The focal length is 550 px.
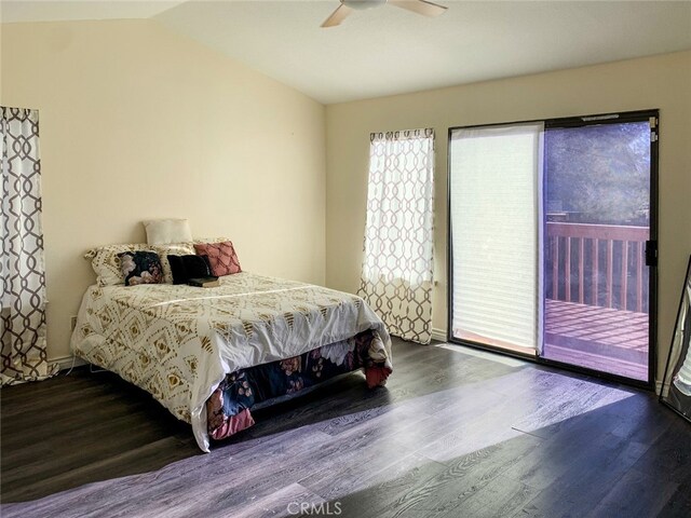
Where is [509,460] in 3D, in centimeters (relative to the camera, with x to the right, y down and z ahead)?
(85, 105, 287)

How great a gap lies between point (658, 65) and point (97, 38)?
4140 millimetres

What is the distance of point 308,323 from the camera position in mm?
3580

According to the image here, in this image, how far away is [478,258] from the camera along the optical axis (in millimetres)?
4871

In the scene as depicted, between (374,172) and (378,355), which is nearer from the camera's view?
(378,355)

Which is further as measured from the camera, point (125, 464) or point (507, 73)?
point (507, 73)

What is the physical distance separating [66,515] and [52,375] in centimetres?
208

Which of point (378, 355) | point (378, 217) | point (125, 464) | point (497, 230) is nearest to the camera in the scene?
point (125, 464)

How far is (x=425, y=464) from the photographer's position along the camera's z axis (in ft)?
9.28

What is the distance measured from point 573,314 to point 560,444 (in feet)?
4.98

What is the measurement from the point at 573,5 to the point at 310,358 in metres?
2.74

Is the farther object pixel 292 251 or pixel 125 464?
pixel 292 251

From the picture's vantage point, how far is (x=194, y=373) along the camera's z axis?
3127mm

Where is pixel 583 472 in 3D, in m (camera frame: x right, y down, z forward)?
(1.18, 1.06, 2.74)

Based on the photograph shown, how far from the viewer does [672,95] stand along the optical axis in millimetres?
3678

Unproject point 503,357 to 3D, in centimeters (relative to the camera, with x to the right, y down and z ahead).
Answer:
(133, 83, 466)

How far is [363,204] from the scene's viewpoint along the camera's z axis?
19.1ft

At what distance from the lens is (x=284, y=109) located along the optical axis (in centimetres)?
573

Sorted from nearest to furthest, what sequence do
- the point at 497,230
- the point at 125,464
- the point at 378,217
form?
the point at 125,464 < the point at 497,230 < the point at 378,217

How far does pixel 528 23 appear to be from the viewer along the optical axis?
360cm

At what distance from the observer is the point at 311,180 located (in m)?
6.08

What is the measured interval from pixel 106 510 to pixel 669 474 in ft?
8.70

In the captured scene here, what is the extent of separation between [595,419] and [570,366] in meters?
0.99
